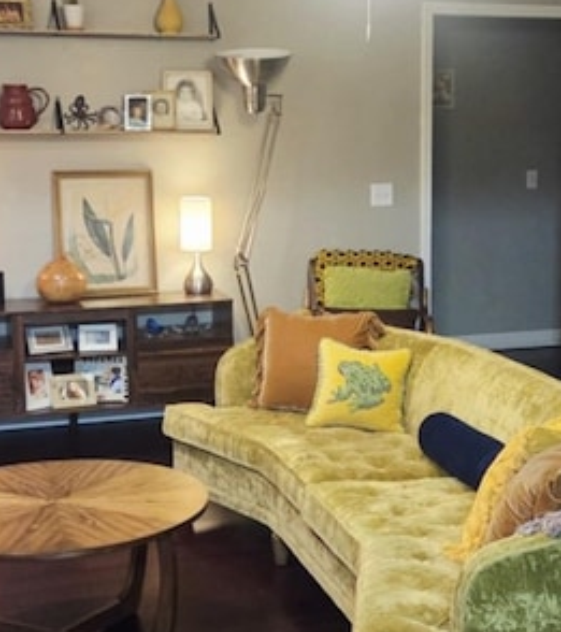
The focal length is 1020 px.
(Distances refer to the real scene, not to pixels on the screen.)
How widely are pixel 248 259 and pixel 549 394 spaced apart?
270 centimetres

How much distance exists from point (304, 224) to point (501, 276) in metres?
1.75

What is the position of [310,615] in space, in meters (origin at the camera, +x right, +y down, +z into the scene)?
(0.10, 0.97, 3.57)

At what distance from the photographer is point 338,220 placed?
5873 millimetres

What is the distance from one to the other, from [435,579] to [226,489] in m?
1.48

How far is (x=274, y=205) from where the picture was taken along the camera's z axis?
5.74m

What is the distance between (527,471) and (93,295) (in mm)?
3193

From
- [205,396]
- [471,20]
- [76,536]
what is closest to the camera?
[76,536]

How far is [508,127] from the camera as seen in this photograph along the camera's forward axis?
6687mm

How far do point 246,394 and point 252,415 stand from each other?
0.77ft

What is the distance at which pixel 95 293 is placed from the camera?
5.42 meters

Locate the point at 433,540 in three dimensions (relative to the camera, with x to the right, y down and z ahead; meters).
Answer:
(0.44, 0.62, 3.02)

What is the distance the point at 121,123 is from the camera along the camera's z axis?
5.34 m

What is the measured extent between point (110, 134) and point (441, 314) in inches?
102

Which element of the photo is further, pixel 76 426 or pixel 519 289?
pixel 519 289

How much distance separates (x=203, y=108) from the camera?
5466 mm

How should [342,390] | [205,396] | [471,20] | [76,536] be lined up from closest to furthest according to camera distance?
[76,536]
[342,390]
[205,396]
[471,20]

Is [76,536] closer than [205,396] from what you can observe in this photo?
Yes

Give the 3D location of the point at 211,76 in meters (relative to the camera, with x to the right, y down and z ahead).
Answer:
(-0.38, -1.31, 5.46)

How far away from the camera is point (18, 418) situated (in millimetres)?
5136

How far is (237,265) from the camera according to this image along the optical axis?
569cm

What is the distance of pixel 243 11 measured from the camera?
5.46 metres

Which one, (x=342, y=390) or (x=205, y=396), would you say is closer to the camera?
(x=342, y=390)
